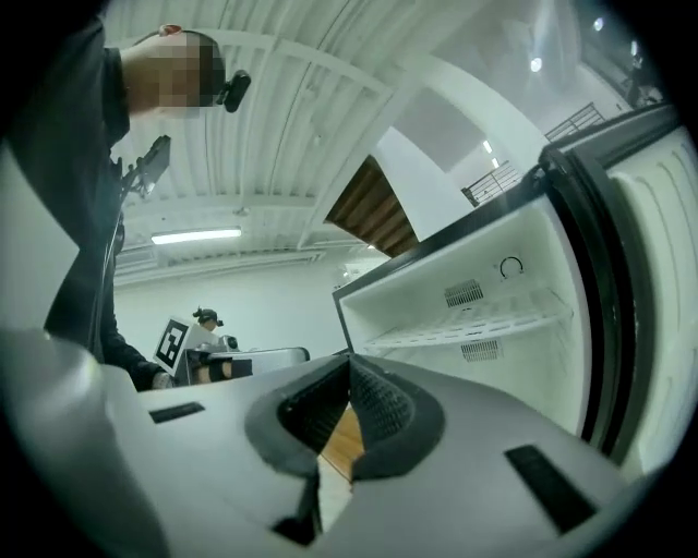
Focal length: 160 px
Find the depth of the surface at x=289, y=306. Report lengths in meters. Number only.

3.239

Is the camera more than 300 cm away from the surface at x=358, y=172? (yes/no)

No

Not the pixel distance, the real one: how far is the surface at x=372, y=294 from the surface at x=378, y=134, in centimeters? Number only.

178.6

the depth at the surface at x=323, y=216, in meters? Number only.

2.482

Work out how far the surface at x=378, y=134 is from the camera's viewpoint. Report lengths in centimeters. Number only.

133.1

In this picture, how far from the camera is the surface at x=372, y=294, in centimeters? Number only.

35.4

